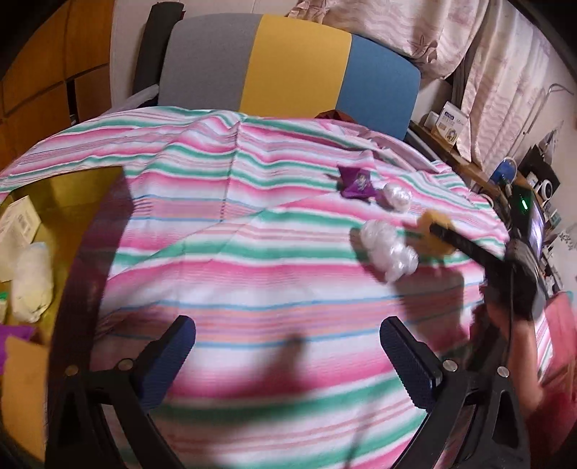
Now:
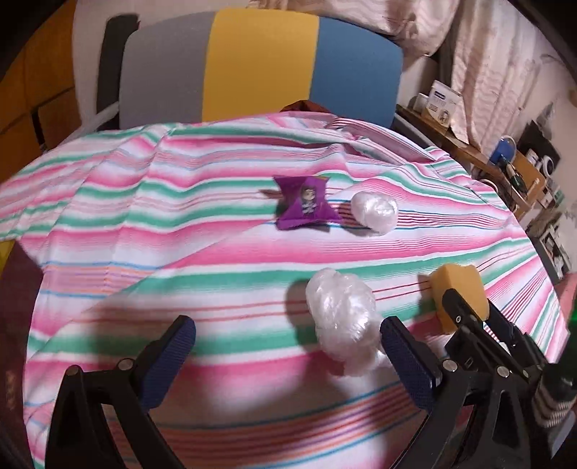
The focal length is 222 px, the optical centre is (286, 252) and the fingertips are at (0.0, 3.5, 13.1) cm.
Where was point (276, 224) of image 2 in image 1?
[341, 193]
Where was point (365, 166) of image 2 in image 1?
[388, 169]
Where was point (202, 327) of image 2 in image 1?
[305, 243]
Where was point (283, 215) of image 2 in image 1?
[345, 189]
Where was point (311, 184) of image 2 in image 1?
[363, 172]
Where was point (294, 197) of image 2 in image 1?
[352, 179]
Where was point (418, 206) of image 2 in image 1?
[423, 201]
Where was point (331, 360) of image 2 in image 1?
[377, 270]
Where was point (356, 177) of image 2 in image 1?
[382, 175]
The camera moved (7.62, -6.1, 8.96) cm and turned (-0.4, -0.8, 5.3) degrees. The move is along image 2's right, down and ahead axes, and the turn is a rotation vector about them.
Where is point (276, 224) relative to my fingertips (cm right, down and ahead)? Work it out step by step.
Same point in image 1: (341, 193)
Lens distortion: small
Without the rotation = (341, 193) rotated by (0.4, 0.8, -5.3) degrees = (339, 186)
Disparity in x = 339 - 276 = 63 px
Pixels from centre = 339 - 286 = 53 px
Depth = (focal length × move right - pixels from centre × move ahead) / disparity = (222 × 7.62 - 53 × 8.96) / 63 = (1691.64 - 474.88) / 63 = 1216.76 / 63 = 19.3 cm
Right of the camera = (x - centre x) × depth / focal length = (276 - 286) × 19.3 / 222 = -0.9 cm
Down from the camera = (y - centre y) × depth / focal length = (224 - 252) × 19.3 / 222 = -2.4 cm
Offset = (right, down, depth) - fingertips = (-0.9, -2.4, 19.3) - (0.0, 3.5, 13.1) = (-0.9, -5.9, 6.2) cm
Between the fingers? no
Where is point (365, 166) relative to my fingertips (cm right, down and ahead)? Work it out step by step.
Same point in image 1: (388, 169)
Lens distortion: too large to triangulate
Estimated depth ≈ 29.3 cm
Right of the camera ≈ 11.5 cm
Down from the camera ≈ -12.5 cm
Offset = (right, down, depth) - fingertips = (11.5, -12.5, 29.3) - (0.0, 3.5, 13.1) = (11.5, -16.0, 16.2) cm
Between the fingers? no
